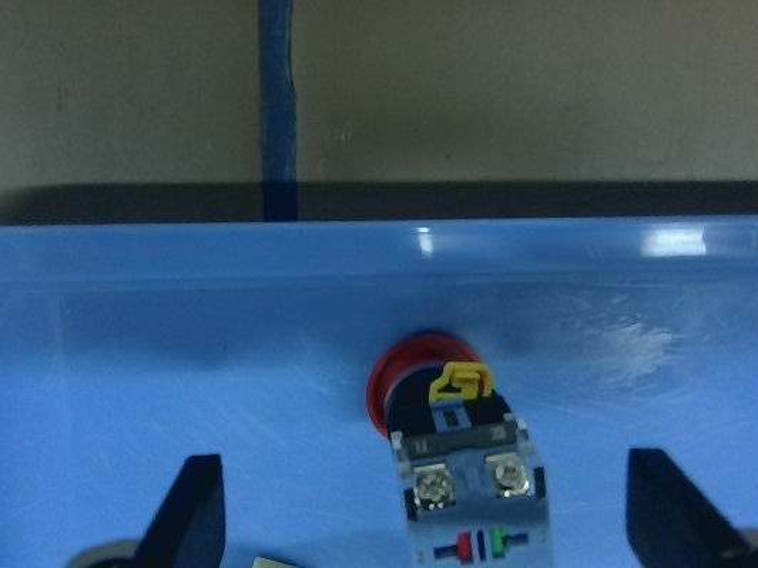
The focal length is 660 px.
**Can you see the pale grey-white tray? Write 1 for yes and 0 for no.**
0

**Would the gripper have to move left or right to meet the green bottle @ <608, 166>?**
no green bottle visible

**Move the end effector until it points at the blue tray @ <37, 356> — how far in each direction, sideways and vertical?**
11.1 centimetres to the left and 1.6 centimetres up

